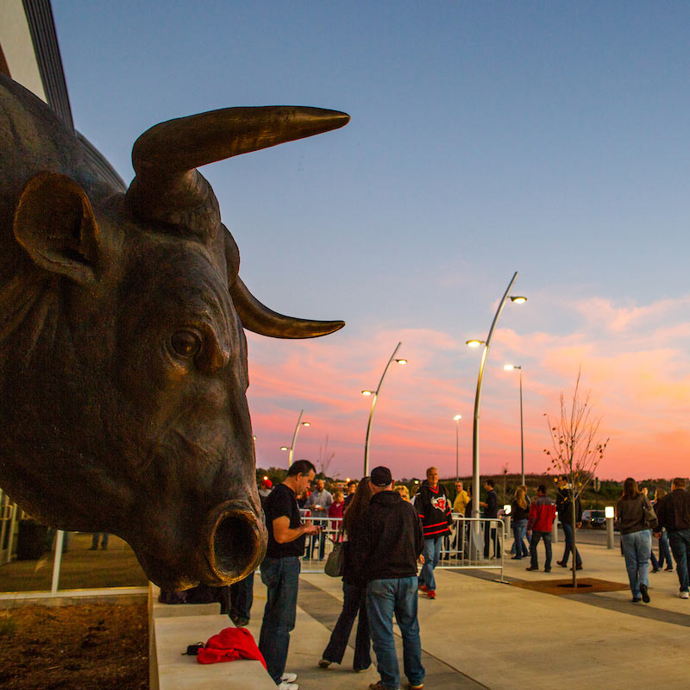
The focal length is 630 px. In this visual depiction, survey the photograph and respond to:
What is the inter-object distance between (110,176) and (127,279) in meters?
1.49

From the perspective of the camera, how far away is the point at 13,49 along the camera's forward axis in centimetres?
705

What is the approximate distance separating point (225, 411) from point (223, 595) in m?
6.38

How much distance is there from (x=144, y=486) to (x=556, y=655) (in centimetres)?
652

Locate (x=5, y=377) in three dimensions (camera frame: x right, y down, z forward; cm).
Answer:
(-84, 8, 155)

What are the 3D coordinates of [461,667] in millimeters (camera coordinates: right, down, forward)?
(1151, 3195, 6203)

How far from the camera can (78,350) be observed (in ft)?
5.14

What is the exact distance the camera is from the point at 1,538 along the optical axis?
778 cm

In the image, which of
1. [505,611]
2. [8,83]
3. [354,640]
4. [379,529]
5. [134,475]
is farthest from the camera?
[505,611]

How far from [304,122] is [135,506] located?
0.99 m

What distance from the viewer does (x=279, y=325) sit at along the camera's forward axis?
2.48 metres

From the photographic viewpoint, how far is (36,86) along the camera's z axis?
26.3 ft

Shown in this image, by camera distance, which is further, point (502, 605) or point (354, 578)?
point (502, 605)

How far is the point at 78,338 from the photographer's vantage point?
5.16 feet

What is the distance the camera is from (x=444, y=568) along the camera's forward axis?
13.0 metres

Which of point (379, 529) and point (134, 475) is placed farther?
point (379, 529)

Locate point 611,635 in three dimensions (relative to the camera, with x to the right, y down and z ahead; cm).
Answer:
(323, 352, 759)

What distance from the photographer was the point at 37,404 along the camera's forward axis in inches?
60.8

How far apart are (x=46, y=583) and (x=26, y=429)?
25.5ft

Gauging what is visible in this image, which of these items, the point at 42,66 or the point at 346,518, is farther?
the point at 42,66

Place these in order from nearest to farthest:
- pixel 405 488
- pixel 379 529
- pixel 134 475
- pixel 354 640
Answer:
pixel 134 475
pixel 379 529
pixel 354 640
pixel 405 488

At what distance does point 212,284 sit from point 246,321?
0.77m

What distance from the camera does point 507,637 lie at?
738 cm
